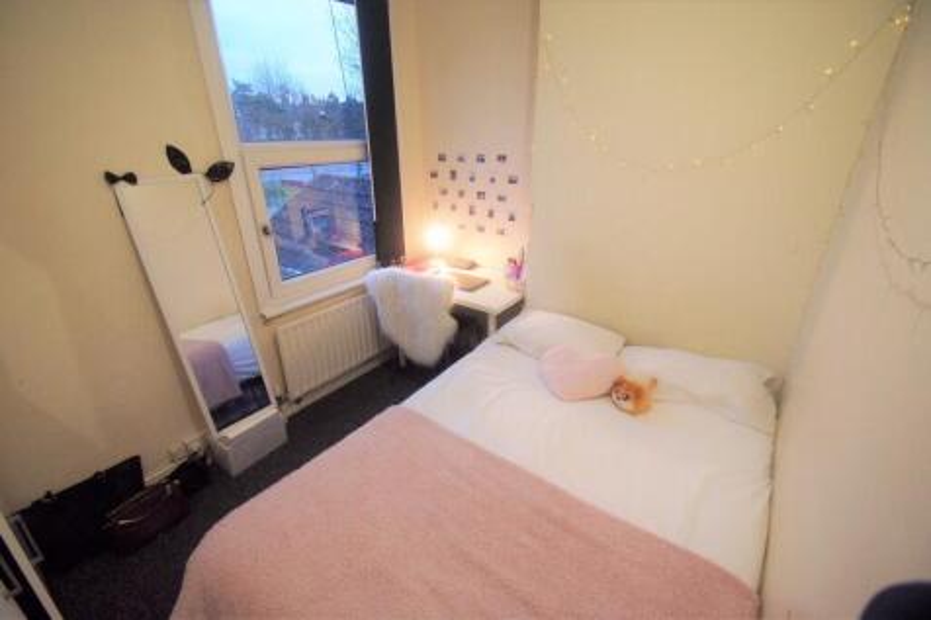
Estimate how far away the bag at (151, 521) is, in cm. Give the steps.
Endpoints: (107, 541), (183, 491)
Physical size ≈ 42.5 cm
Size in pixels = √((183 − 107)² + (541 − 491)²) = 91 px
Focal length ≈ 390 px
Distance = focal length × physical size / size in pixels = 390 × 42.5 / 91 = 182.1 cm
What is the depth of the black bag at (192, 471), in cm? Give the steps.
Endpoints: (172, 481), (206, 454)
Physical size ≈ 22.4 cm
Size in pixels = √((206 − 172)² + (481 − 454)²) = 43 px
Distance = focal length × physical size / size in pixels = 390 × 22.4 / 43 = 203.2 cm
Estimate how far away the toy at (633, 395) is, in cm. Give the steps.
Endpoints: (609, 393), (654, 393)
Physical size ≈ 19.1 cm
Size in pixels = 654 − 609 = 45 px
Distance = focal length × physical size / size in pixels = 390 × 19.1 / 45 = 165.5 cm
